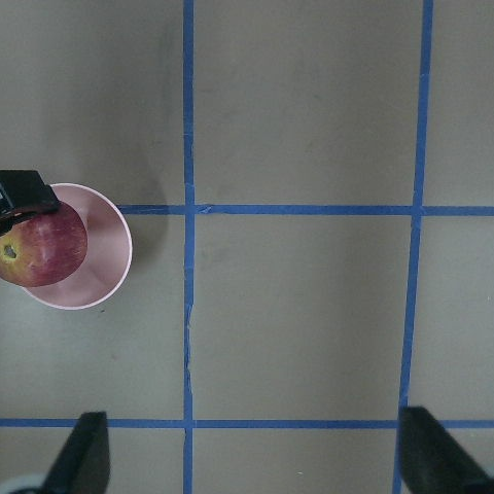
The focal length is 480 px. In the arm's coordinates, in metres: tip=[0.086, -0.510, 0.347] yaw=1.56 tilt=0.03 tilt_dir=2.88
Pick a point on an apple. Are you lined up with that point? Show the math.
Apple: pixel (42, 249)
Spot straight below the gripper: (227, 277)
Error right in the picture ≈ -0.152 m
Error up in the picture ≈ 0.042 m
Picture right, in the arm's axes = (cos(yaw), sin(yaw)) = (cos(1.56), sin(1.56)) = (0.011, 1.000)
Picture up, in the arm's axes = (-sin(yaw), cos(yaw)) = (-1.000, 0.011)
Move = error right × picture right + error up × picture up = -0.152 × (0.011, 1.000) + 0.042 × (-1.000, 0.011) = (-0.044, -0.152) m
Goal = tip + move = (0.086, -0.510) + (-0.044, -0.152) = (0.042, -0.662) m
Distance to move = √((-0.044)² + (-0.152)²) = 0.158 m
Lined up (within 0.02 m)? 0.158 ≥ 0.02, so no
